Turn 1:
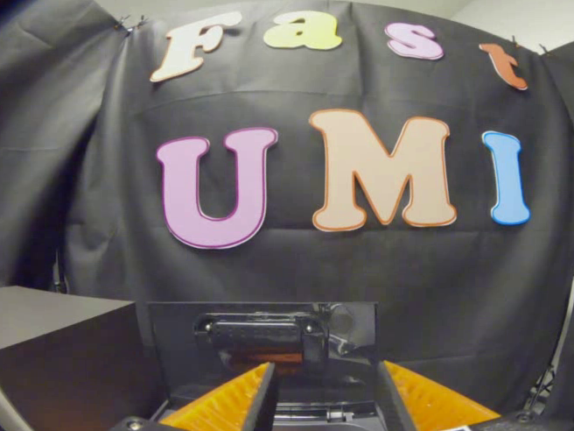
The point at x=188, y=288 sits 61.4 centimetres from the camera.
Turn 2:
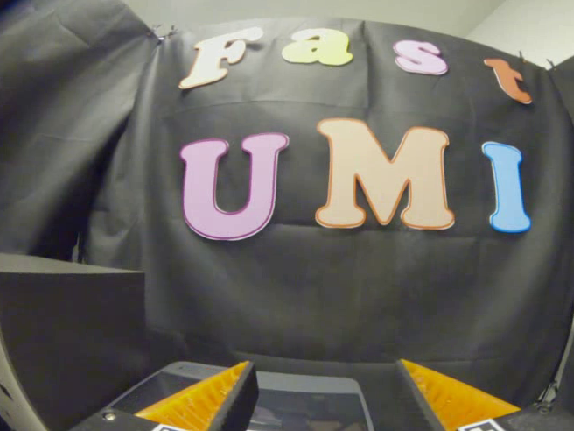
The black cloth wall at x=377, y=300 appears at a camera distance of 58.4 centimetres.
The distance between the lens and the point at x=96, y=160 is 69.3 centimetres.
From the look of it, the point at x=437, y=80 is 66.9 centimetres from the camera.
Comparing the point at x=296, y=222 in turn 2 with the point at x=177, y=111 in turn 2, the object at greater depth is the point at x=177, y=111 in turn 2.
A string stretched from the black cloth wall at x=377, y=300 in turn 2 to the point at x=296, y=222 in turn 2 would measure 27.0 centimetres.
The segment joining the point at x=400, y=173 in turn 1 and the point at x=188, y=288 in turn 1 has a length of 55.0 centimetres.
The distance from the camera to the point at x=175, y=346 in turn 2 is 64.7 centimetres.
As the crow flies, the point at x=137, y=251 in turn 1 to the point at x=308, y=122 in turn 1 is 52.3 centimetres.
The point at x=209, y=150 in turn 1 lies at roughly 61.8 centimetres from the camera.
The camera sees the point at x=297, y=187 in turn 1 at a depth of 58.7 centimetres.
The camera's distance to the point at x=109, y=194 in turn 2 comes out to 72.5 centimetres.
